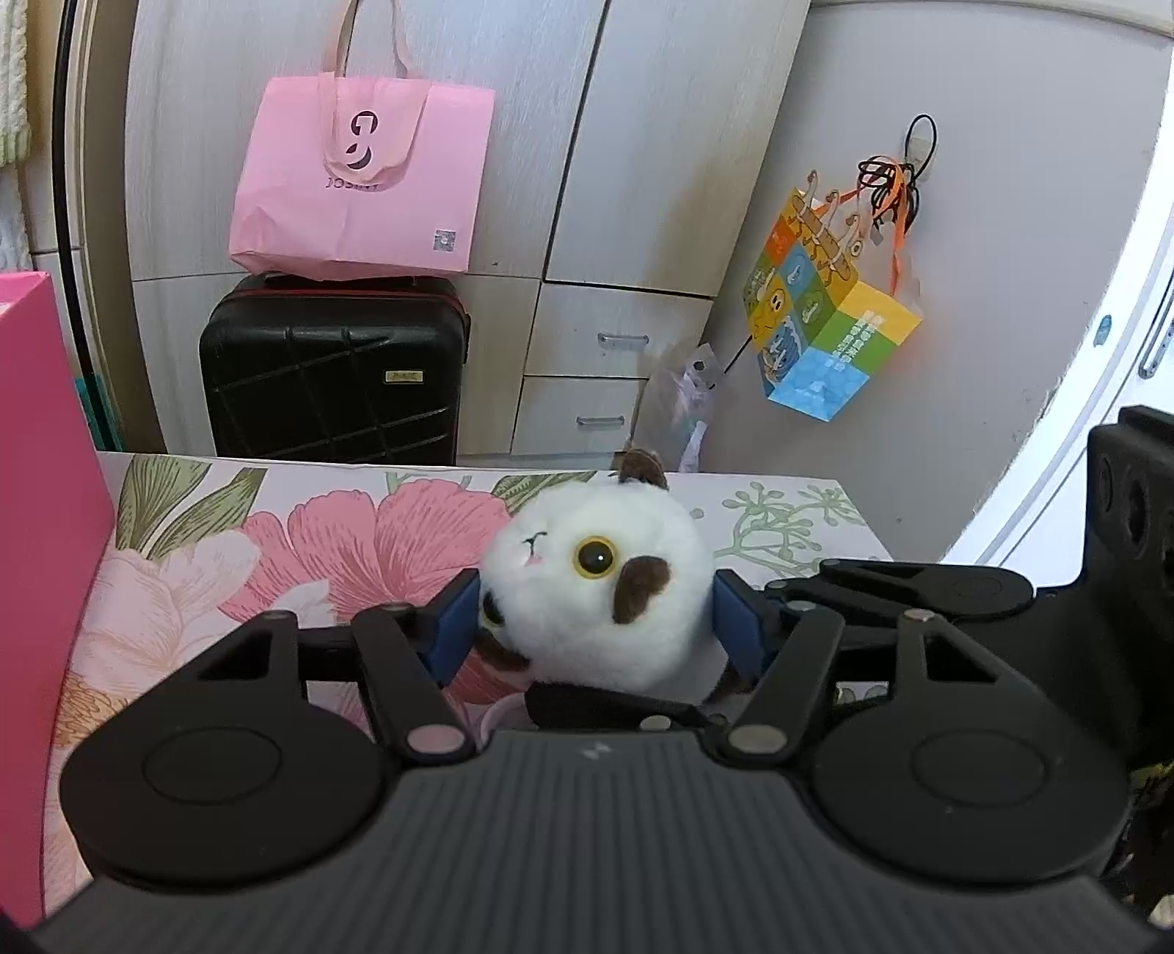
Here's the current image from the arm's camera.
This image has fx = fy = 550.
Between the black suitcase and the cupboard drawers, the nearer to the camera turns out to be the black suitcase.
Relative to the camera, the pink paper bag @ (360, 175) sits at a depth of 0.56 m.
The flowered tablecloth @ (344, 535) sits 0.20 m from the camera.
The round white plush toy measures 0.06 m across.
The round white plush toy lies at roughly 0.13 m from the camera.
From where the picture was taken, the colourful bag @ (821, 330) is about 0.57 m away.
